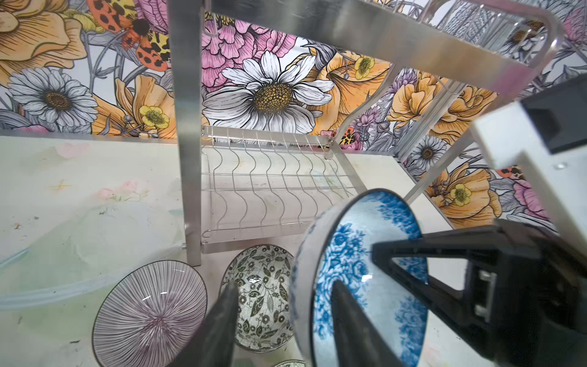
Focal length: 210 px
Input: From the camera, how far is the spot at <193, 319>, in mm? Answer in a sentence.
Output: From where the picture was taken, the spot at <193, 319> is about 269 millimetres away.
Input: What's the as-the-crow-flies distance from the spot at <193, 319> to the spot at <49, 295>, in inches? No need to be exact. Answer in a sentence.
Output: The direct distance between the spot at <193, 319> and the spot at <49, 295> works out to 7 inches.
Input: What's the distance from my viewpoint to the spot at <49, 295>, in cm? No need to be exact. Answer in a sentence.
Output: The distance from the camera to the spot at <49, 295> is 27 centimetres.
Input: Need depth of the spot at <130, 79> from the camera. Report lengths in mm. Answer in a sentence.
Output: From the viewpoint of this photo, the spot at <130, 79> is 429 millimetres away.
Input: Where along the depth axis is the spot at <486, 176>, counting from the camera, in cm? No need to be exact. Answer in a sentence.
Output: The spot at <486, 176> has a depth from the camera of 59 centimetres.
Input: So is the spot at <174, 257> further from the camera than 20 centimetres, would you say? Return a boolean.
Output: True
